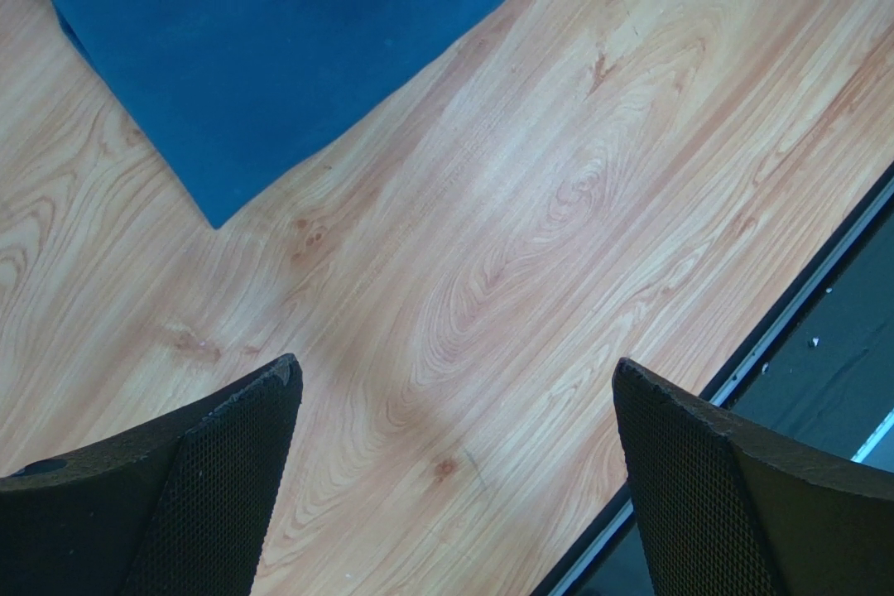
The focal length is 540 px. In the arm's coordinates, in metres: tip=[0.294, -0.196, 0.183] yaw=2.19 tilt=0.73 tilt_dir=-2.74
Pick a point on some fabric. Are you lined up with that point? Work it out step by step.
Fabric: at (242, 77)
Where the gripper would land if lowered vertically: (402, 287)
Gap right in the image: about -0.083 m
Gap up in the image: about 0.112 m
Image right, in the arm's axes = (cos(yaw), sin(yaw)) = (cos(2.19), sin(2.19)) = (-0.580, 0.814)
Image up, in the arm's axes = (-sin(yaw), cos(yaw)) = (-0.814, -0.580)
Move = gap right * image right + gap up * image up = -0.083 * (-0.580, 0.814) + 0.112 * (-0.814, -0.580) = (-0.043, -0.133) m
New position = tip + move = (0.294, -0.196) + (-0.043, -0.133) = (0.251, -0.329) m
Distance to move = sqrt((-0.043)^2 + (-0.133)^2) = 0.140 m
Lined up (within 0.02 m)? 0.140 >= 0.02, so no
